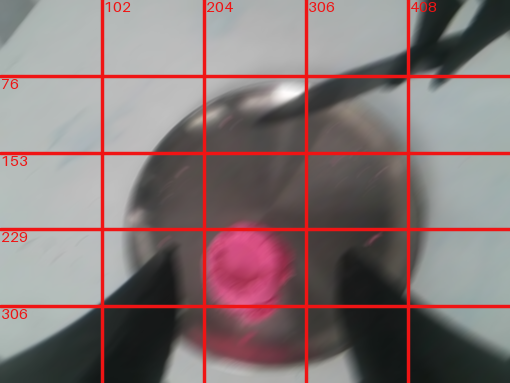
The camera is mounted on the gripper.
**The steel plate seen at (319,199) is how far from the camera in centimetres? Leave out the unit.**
35.8

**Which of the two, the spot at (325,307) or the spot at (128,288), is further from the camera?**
spot at (325,307)

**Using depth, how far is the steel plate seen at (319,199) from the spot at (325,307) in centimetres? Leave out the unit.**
9.3

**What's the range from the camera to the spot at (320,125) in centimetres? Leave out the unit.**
39.1

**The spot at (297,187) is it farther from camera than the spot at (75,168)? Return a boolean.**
False

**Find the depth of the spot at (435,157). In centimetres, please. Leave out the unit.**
35.7

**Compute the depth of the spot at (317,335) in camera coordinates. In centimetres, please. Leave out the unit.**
30.5

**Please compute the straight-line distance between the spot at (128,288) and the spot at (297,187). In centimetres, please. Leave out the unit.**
28.5

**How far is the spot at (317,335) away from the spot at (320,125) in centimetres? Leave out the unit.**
19.4

